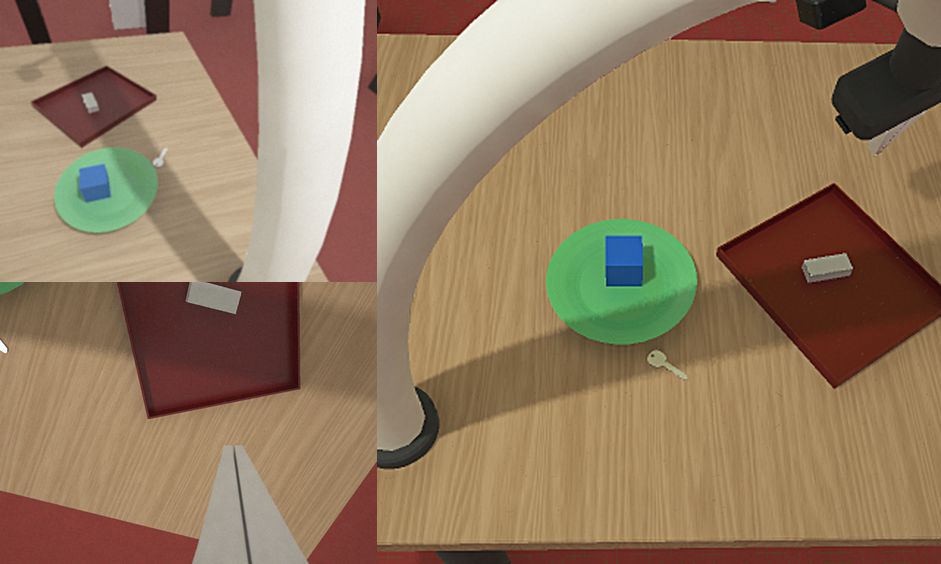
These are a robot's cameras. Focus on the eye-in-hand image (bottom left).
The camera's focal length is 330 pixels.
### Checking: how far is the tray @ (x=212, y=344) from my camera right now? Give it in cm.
The tray @ (x=212, y=344) sits 39.3 centimetres from the camera.

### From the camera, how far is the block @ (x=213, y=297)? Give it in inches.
The distance from the camera to the block @ (x=213, y=297) is 14.0 inches.

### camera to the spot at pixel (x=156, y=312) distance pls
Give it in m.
Looking through the camera, the spot at pixel (x=156, y=312) is about 0.370 metres away.

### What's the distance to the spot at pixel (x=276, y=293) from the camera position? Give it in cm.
The z-distance from the camera to the spot at pixel (x=276, y=293) is 38.0 centimetres.

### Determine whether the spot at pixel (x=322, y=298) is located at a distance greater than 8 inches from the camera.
yes

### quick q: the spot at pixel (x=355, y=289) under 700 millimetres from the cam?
yes

